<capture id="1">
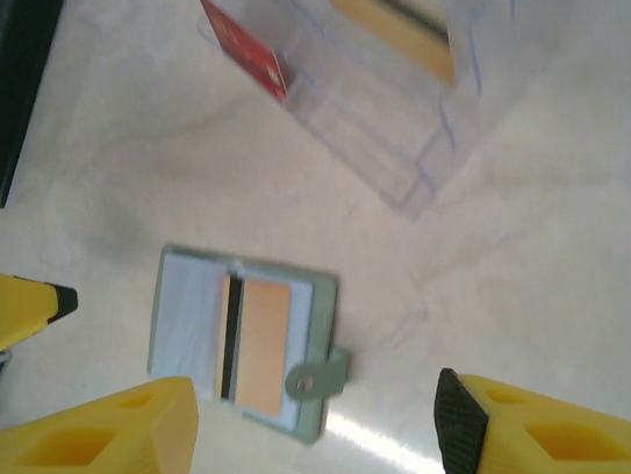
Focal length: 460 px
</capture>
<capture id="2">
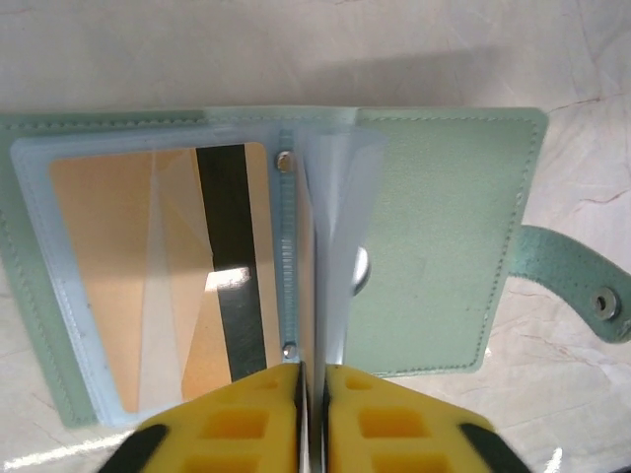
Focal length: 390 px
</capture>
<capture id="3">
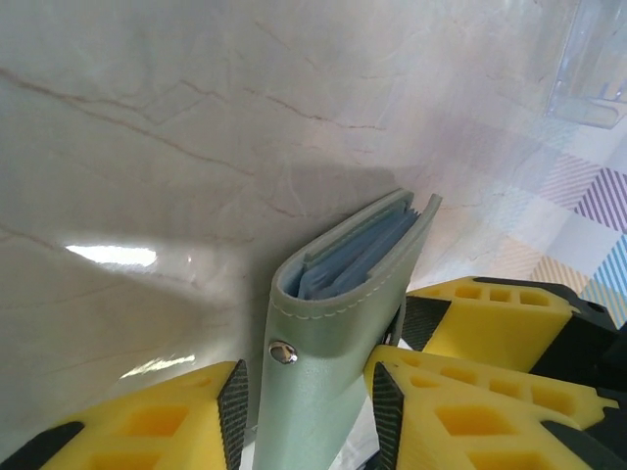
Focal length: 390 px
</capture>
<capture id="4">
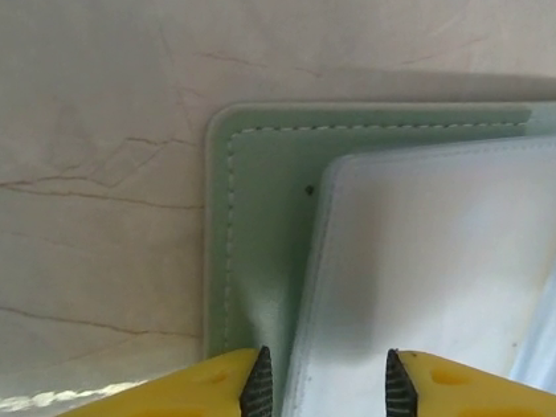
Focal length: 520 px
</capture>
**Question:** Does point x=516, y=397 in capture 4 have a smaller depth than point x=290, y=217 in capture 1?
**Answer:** Yes

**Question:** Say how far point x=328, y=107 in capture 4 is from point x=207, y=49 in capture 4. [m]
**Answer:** 0.021 m

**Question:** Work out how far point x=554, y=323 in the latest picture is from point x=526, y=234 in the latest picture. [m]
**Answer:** 0.035 m

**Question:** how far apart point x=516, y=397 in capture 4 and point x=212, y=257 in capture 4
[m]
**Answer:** 0.050 m

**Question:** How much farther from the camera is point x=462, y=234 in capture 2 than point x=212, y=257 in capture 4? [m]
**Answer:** 0.042 m

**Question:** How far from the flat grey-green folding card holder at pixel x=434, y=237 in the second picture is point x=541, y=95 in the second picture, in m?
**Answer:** 0.075 m

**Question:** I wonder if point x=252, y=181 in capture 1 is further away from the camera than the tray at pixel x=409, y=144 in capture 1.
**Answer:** Yes

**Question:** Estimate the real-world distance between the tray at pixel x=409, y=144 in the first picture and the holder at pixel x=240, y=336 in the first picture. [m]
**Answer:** 0.166 m

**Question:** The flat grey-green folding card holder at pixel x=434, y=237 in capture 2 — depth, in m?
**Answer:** 0.127 m

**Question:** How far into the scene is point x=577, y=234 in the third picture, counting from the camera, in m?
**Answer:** 0.666 m

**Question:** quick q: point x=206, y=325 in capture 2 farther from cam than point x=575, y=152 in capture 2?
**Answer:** No

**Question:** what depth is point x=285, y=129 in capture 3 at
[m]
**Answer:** 0.079 m

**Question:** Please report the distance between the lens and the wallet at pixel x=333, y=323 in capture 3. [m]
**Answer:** 0.085 m

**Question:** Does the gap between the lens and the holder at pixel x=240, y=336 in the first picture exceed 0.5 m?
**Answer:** No

